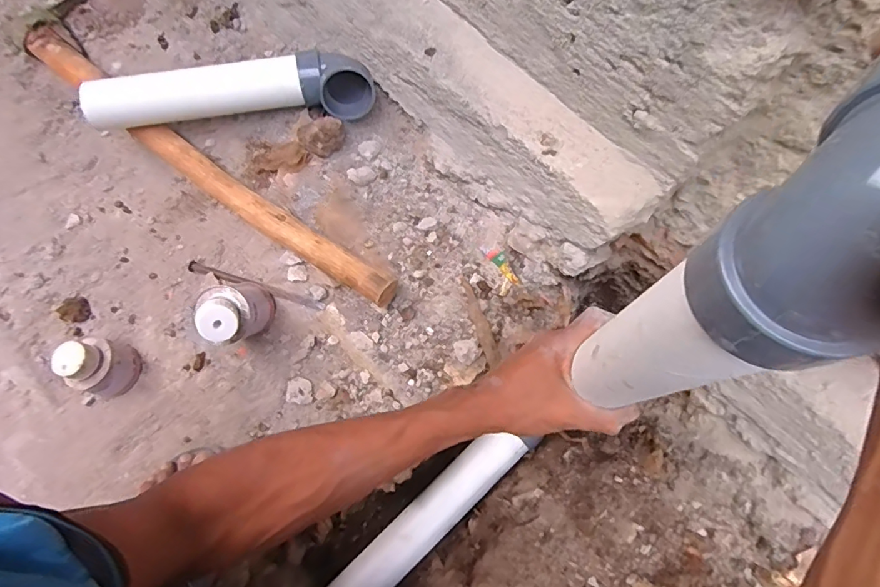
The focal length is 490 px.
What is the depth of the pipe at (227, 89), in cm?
61.1
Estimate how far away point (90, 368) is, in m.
0.547
